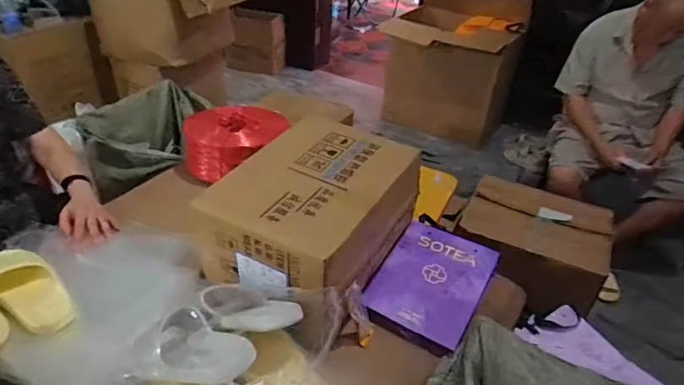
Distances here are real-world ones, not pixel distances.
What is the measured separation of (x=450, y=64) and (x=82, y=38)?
5.439ft

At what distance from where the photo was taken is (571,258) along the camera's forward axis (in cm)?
122.4

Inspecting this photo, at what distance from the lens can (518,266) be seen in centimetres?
114.8

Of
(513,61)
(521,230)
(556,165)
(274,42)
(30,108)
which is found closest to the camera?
(30,108)

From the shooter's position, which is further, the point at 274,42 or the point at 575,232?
the point at 274,42

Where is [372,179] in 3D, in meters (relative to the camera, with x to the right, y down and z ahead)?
(0.057, -0.024, 0.882)

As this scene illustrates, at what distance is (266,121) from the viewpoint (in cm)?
127.5

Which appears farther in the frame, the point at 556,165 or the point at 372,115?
the point at 372,115

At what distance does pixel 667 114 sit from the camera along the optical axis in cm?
156.0

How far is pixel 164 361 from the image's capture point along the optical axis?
0.670 metres

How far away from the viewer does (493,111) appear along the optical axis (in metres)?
2.218

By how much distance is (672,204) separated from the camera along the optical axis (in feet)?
4.829

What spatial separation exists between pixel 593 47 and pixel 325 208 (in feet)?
4.262

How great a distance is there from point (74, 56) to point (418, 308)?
1.939 m

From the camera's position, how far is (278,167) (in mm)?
895

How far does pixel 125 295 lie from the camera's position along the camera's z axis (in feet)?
2.928

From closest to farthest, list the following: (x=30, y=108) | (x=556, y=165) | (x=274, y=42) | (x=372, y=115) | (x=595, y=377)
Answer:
1. (x=595, y=377)
2. (x=30, y=108)
3. (x=556, y=165)
4. (x=372, y=115)
5. (x=274, y=42)

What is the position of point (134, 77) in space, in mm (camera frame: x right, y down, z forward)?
(-855, -476, 1964)

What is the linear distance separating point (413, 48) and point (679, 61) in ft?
3.780

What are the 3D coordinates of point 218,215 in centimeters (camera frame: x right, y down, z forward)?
(-20.3, 3.8, 78.0)

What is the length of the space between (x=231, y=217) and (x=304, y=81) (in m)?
2.077

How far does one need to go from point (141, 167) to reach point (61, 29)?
44.42 inches

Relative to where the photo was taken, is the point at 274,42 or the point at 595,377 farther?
the point at 274,42
